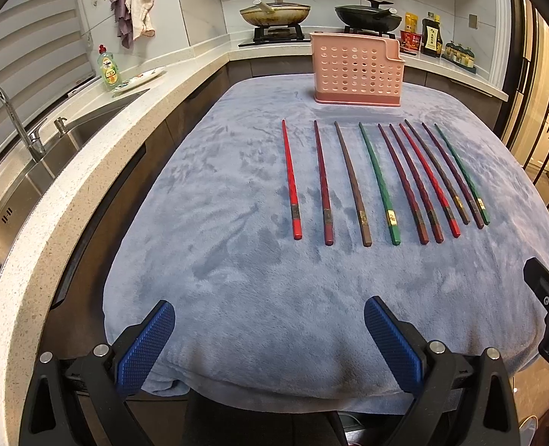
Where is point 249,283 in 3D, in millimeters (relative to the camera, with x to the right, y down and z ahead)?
(-21, 52, 193)

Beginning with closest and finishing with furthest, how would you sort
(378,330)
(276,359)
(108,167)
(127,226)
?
(378,330) < (276,359) < (108,167) < (127,226)

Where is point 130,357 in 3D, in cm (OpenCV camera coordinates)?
(-5.1, 4.7, 6.1)

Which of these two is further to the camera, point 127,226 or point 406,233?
point 127,226

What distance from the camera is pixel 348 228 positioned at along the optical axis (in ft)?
0.719

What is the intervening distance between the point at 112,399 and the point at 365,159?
0.327m

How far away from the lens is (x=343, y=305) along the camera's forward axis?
172 millimetres

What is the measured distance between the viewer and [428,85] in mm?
686

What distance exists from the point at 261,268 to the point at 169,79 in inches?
22.44

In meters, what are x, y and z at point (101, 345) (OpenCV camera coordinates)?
(-0.065, 0.046, 0.060)

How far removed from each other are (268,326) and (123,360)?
0.125m

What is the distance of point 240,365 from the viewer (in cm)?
15.1

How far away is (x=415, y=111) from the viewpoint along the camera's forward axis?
38.2 cm

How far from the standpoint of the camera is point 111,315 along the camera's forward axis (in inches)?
7.21

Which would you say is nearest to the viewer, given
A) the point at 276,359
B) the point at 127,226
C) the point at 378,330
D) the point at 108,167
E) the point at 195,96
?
the point at 378,330

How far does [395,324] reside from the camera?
80 mm

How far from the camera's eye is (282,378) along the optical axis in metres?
0.143

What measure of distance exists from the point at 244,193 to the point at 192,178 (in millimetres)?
85

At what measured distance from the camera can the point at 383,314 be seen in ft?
0.296

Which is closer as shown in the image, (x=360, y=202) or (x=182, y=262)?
(x=182, y=262)

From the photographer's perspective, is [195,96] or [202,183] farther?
[195,96]

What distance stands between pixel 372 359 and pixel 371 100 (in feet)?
1.472

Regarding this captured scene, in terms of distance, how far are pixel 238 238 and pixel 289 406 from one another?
6.59 inches
